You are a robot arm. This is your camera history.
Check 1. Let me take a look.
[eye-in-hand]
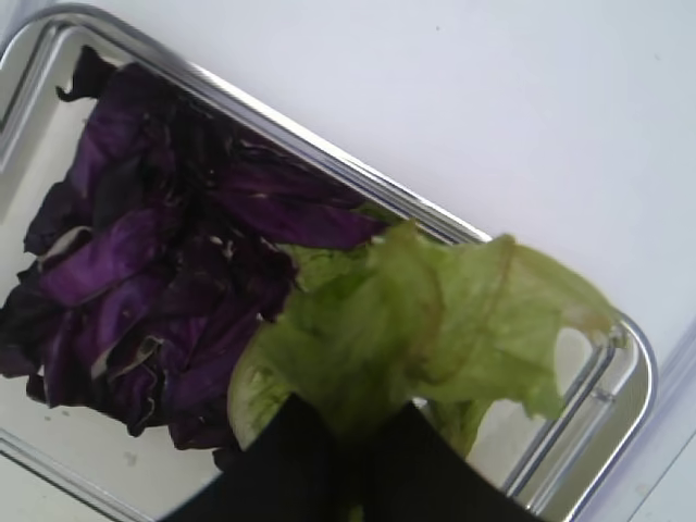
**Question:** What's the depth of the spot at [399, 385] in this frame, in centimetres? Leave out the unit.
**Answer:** 9.6

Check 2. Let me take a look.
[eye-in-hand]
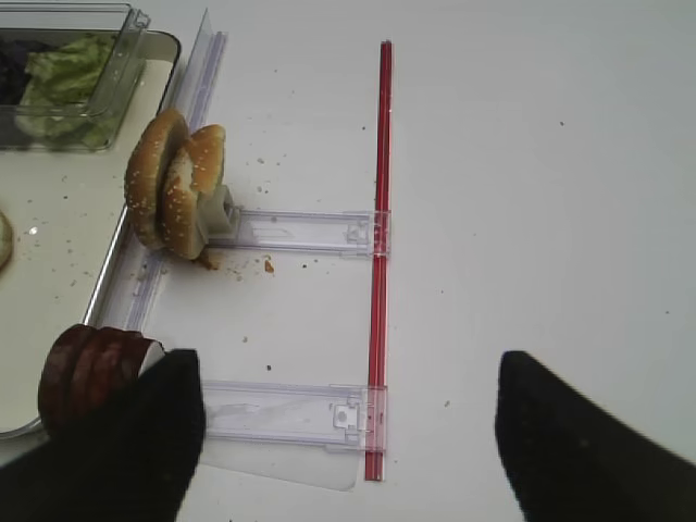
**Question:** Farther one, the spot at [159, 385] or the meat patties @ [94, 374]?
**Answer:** meat patties @ [94, 374]

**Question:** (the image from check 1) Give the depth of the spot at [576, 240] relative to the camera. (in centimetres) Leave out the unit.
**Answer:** 20.3

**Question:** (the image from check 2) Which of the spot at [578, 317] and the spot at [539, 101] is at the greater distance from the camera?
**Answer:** spot at [539, 101]

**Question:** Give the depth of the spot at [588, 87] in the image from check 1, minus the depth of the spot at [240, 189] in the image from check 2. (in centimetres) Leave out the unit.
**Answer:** -23.1

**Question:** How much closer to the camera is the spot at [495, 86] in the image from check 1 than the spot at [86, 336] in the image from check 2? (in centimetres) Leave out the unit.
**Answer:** 8.9

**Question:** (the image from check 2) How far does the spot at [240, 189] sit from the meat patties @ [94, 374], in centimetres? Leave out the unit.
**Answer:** 19.3

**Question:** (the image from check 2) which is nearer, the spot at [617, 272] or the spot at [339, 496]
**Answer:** spot at [339, 496]

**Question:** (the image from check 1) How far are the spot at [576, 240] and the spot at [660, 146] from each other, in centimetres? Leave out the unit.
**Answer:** 4.5

